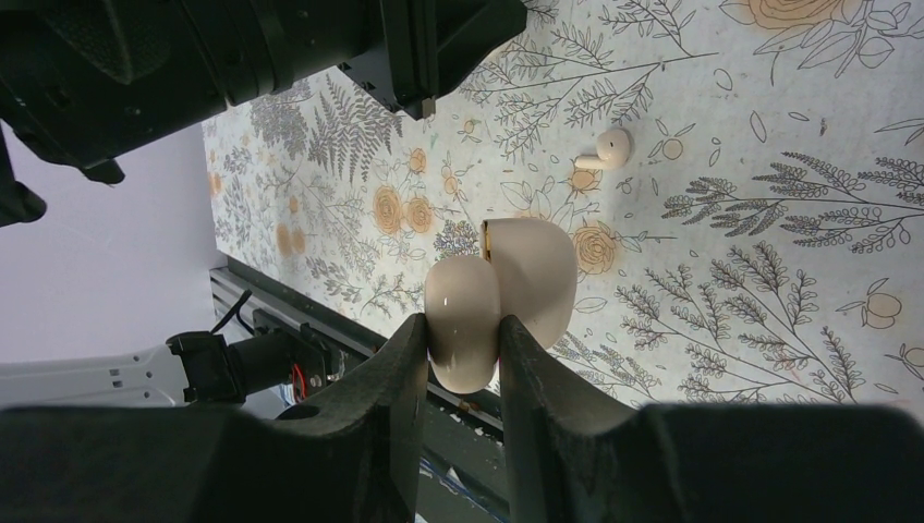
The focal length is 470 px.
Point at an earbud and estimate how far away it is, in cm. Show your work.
Position in the image: (614, 144)
Endpoints: (602, 134), (602, 169)
Size in pixels = 169 - 134 = 35 px
Actual size ≈ 1.7 cm
Distance = focal length * actual size / size in pixels = 470 * 1.7 / 35 = 22.8 cm
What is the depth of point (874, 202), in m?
0.166
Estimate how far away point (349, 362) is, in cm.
47.1
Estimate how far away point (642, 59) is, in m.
0.216
